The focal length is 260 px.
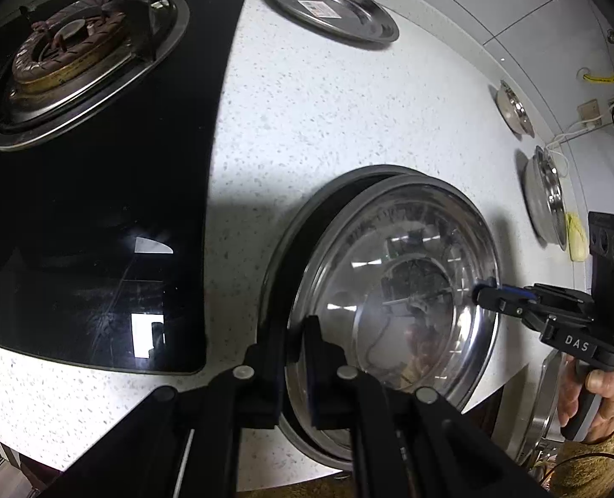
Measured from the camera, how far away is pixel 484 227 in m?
0.158

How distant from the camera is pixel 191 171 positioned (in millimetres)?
121

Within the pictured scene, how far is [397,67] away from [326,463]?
13.30 inches

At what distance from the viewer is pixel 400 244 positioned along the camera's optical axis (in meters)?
0.147

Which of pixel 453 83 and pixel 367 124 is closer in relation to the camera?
pixel 367 124

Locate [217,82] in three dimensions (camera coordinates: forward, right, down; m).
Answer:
(0.134, -0.056, -0.107)

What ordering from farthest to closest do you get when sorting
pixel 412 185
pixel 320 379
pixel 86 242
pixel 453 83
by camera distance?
pixel 453 83, pixel 412 185, pixel 86 242, pixel 320 379

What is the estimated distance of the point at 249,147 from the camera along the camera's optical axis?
0.140 metres

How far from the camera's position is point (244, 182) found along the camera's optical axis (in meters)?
0.136

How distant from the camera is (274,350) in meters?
0.088

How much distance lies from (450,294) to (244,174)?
15.4 cm

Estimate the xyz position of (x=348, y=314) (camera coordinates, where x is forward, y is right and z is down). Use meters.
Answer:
(0.129, 0.022, 0.033)

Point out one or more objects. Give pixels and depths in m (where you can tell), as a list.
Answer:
- burner (75,50)
- steel plate (409,290): 0.145 m
- yellow cloth (576,235)
- counter (342,109): 0.171 m
- black gas hob (88,180): 0.097 m

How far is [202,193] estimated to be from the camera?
12.2 centimetres

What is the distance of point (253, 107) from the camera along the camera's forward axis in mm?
145

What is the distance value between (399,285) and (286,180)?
8.9 cm

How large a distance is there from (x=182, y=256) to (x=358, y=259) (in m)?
0.089

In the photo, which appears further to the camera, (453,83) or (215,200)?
(453,83)
